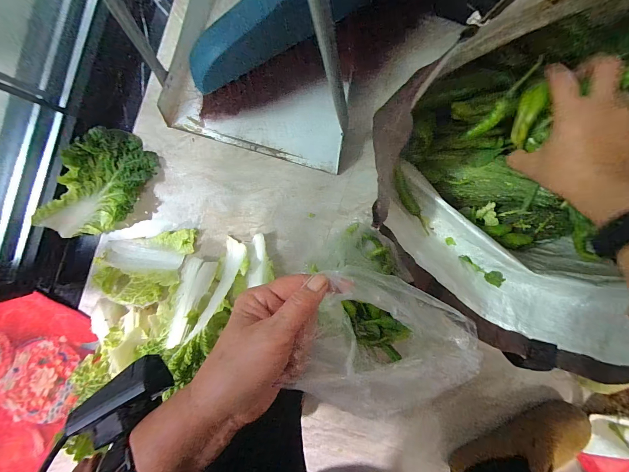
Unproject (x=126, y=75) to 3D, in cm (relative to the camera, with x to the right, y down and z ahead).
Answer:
(-32.7, -27.9, 48.9)

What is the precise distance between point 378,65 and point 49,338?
750 millimetres

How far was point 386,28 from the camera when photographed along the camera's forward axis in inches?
15.43

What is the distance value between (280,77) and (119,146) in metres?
0.303

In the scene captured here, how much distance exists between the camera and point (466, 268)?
39.0 cm

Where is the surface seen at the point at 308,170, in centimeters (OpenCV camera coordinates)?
(-1.1, -11.5, 49.9)

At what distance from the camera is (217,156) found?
19.89 inches

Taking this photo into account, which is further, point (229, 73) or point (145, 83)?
point (145, 83)

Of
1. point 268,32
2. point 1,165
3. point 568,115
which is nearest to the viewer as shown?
point 568,115

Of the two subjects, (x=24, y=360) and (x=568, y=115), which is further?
(x=24, y=360)

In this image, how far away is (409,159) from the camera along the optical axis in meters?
0.396

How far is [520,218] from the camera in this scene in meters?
0.408

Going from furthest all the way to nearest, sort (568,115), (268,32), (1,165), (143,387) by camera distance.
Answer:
(1,165) → (268,32) → (568,115) → (143,387)

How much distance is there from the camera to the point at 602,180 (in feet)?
0.830

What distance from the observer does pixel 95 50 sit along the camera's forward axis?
1.488 ft

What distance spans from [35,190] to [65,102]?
15.1cm

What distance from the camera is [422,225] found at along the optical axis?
1.280 feet

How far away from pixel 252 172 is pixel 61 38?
350 millimetres

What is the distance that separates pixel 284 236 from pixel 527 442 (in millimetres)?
533

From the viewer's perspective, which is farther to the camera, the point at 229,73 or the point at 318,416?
the point at 318,416

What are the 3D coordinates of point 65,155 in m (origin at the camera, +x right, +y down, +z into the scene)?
(-0.408, -0.131, 0.460)

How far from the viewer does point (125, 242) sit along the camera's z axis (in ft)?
1.598

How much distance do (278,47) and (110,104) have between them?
0.306 m
